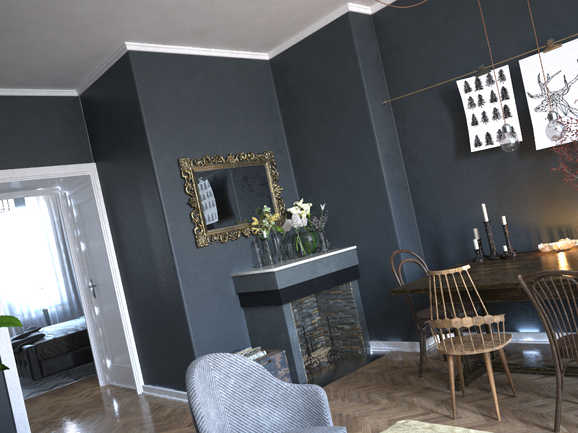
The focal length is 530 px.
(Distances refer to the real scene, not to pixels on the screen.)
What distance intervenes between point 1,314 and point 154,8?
2777 millimetres

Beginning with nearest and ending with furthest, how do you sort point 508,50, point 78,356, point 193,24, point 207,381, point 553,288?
point 207,381
point 553,288
point 508,50
point 193,24
point 78,356

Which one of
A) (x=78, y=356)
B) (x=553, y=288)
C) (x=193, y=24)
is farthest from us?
(x=78, y=356)

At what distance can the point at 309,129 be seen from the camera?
505cm

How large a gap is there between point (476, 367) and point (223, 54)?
3448 mm

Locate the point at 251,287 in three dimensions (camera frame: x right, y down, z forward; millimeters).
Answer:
(-314, 603, 4444)

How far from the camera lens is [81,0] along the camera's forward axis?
351cm

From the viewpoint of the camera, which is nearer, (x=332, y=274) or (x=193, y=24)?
(x=193, y=24)

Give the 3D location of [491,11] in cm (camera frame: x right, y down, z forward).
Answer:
(150, -151, 392)

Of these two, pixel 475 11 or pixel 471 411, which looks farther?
pixel 475 11

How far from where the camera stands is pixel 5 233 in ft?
28.6

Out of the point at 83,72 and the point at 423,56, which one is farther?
the point at 83,72

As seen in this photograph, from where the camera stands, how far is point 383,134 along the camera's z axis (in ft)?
15.0

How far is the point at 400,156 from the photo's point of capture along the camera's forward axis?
15.3 feet

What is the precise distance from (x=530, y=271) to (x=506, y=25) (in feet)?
6.32

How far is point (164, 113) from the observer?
4464 mm

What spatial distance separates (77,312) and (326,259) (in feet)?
20.7

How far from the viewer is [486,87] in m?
3.93

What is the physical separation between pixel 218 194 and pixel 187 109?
0.78 m

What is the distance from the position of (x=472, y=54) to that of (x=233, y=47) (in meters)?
2.13

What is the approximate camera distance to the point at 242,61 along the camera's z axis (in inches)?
201

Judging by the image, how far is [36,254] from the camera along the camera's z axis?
29.5ft

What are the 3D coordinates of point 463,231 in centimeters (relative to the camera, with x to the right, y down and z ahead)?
(144, 12, 434)
